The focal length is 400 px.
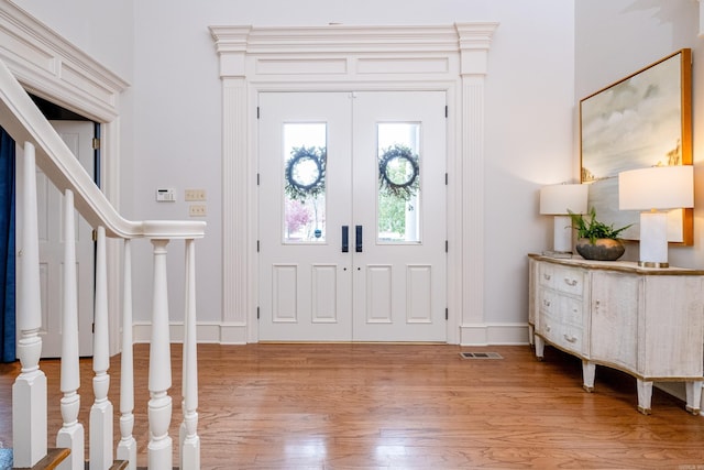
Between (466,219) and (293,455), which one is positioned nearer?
(293,455)

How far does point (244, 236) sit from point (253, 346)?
998 millimetres

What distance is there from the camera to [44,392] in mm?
959

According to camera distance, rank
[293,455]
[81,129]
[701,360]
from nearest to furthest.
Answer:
[293,455]
[701,360]
[81,129]

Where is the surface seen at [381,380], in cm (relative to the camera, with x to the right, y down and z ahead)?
(20, 102, 280)

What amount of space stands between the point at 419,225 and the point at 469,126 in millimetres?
995

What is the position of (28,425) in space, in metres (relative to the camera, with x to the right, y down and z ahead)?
(-0.75, 0.44, 0.92)

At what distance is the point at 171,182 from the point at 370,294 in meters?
2.10

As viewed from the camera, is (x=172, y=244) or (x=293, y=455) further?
(x=172, y=244)

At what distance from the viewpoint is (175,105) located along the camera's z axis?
3.66 m

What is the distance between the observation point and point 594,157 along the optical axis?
328cm

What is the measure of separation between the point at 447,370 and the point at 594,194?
187 cm

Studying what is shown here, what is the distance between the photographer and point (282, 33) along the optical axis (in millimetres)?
3602

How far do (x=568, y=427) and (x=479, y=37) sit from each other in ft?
10.2

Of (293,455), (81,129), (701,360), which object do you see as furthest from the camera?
(81,129)

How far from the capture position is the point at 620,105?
2.98m

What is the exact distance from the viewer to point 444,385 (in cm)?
271

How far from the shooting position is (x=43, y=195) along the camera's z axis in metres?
3.15

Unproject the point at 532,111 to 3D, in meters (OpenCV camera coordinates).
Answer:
(1.65, -1.12, 3.64)

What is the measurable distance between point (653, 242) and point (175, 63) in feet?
13.1

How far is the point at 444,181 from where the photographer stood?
3650 millimetres

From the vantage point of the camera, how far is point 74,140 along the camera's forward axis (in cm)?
328

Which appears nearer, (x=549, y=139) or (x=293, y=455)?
(x=293, y=455)
